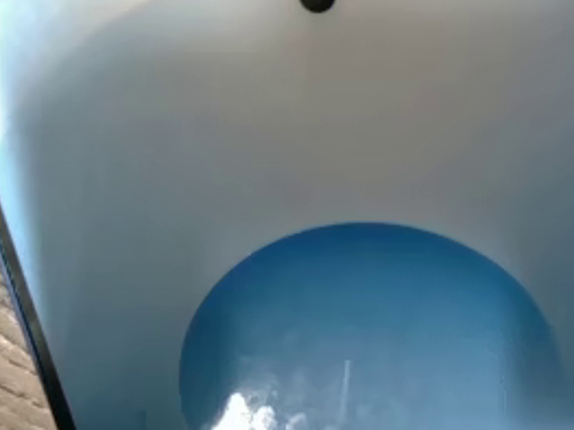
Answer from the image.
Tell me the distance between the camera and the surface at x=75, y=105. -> 7.5 cm
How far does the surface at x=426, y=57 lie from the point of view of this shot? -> 6.6 cm
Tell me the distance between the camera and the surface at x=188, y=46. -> 7.0 cm
